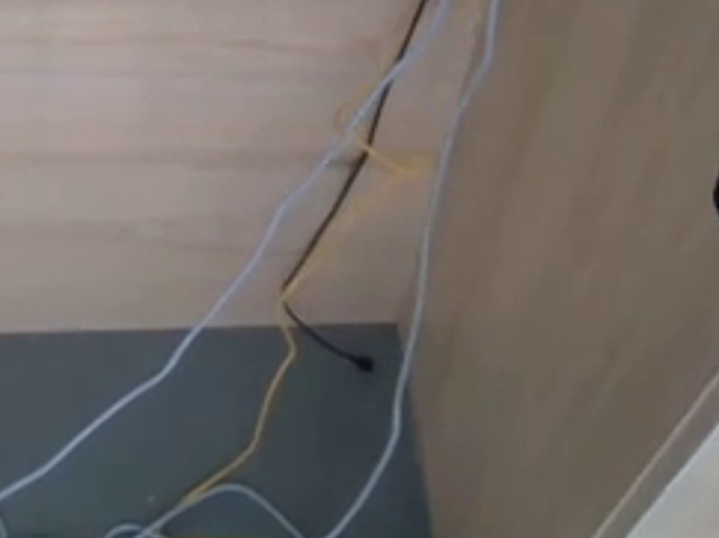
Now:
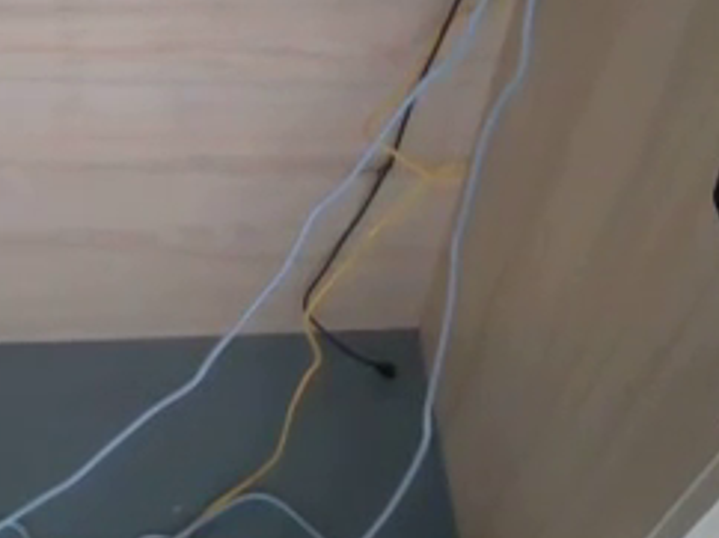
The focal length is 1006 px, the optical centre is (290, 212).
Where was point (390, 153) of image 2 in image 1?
[363, 147]
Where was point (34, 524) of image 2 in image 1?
[7, 512]
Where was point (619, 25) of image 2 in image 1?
[579, 17]
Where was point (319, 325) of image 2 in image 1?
[297, 319]
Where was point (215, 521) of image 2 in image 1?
[188, 512]
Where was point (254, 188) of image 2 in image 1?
[228, 180]
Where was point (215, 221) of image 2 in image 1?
[191, 213]
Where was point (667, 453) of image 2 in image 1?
[619, 444]
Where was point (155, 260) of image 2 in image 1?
[132, 251]
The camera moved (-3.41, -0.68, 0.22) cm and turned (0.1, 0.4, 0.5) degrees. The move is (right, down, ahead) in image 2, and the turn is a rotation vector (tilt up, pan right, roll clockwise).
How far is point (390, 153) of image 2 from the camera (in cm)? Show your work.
Match in image 1: (363, 147)
Lens distortion: small
Corrected for the turn = (363, 147) rotated by (-0.1, -0.4, -0.5) degrees = (355, 148)
Shift in x = 355 - 390 = -35 px
Pixels from centre = 355 - 290 = 65 px
Depth = (focal length * move right - pixels from centre * move ahead) / shift = (1006 * (-3.41) - 65 * 0.22) / (-35) = (-3430.46 - 14.3) / (-35) = -3444.76 / (-35) = 98.4 cm
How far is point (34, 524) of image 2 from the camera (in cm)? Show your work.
Match in image 1: (7, 512)
Lens distortion: small
Corrected for the turn = (7, 512) rotated by (-0.1, -0.4, -0.5) degrees = (2, 517)
Shift in x = 2 - 34 = -32 px
Pixels from centre = 2 - 290 = -288 px
Depth = (focal length * move right - pixels from centre * move ahead) / shift = (1006 * (-3.41) - (-288) * 0.22) / (-32) = (-3430.46 - (-63.36)) / (-32) = -3367.1 / (-32) = 105.2 cm
